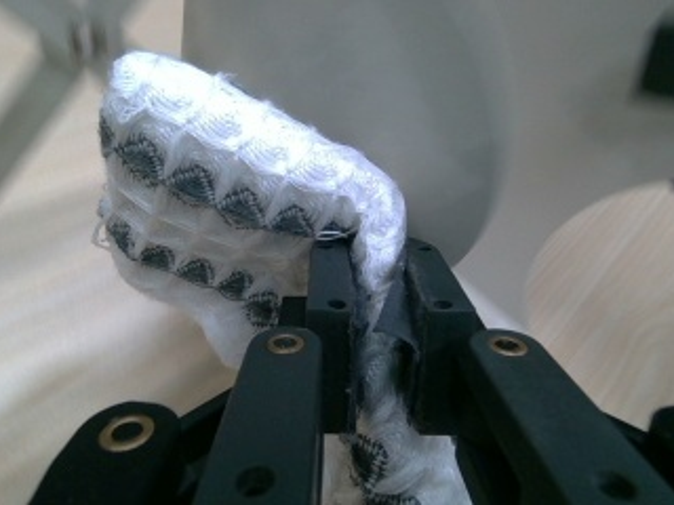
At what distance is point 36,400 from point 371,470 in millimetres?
126

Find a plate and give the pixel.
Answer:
(361, 95)

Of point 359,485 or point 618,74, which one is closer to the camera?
point 359,485

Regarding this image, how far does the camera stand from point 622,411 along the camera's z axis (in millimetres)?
222

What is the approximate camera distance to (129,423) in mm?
60

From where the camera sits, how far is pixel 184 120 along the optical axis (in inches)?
3.30

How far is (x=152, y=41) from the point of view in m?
0.288

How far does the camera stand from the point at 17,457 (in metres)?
0.140

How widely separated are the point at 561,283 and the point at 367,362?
0.217 m

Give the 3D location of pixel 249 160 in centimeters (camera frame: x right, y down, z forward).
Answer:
(-1.7, -1.7, 8.6)

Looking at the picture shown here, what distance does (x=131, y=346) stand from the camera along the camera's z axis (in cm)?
17.1

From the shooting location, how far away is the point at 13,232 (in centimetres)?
18.3

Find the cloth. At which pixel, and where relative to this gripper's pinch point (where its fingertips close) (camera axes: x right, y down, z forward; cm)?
[234,190], offset (-2.8, -1.9, -2.5)

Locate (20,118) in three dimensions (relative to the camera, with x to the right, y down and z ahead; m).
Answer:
(-0.096, -0.040, 0.136)

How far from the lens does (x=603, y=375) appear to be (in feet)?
0.763

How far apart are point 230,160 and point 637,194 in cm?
37.0

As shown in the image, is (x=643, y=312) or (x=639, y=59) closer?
(x=639, y=59)

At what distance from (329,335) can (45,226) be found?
0.167 m

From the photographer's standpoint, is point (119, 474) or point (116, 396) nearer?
point (119, 474)
